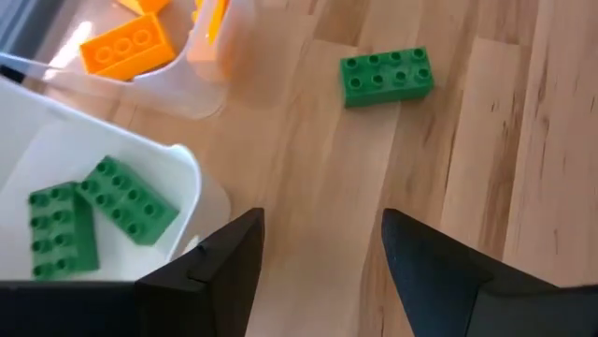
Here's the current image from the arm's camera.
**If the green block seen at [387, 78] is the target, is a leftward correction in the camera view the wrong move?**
Yes.

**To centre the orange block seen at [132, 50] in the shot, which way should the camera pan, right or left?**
Left.

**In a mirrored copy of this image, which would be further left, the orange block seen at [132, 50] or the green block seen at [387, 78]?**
The green block.

